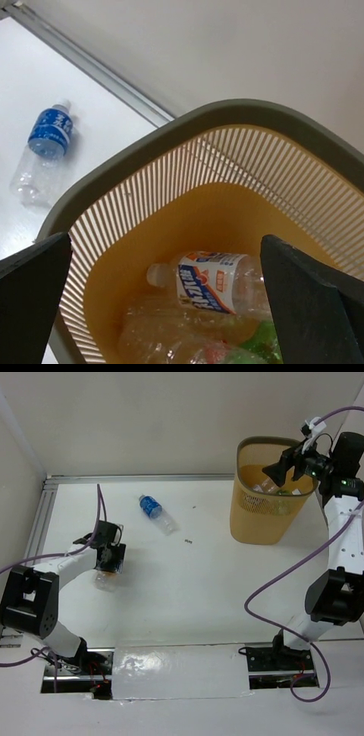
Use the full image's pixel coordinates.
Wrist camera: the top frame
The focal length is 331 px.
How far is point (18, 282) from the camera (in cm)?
10.1
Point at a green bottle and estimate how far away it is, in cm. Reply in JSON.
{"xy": [266, 343], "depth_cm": 34.9}
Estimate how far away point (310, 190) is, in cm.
30.8
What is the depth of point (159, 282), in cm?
42.5
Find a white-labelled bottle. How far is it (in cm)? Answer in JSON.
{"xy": [216, 281], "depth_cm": 36.2}
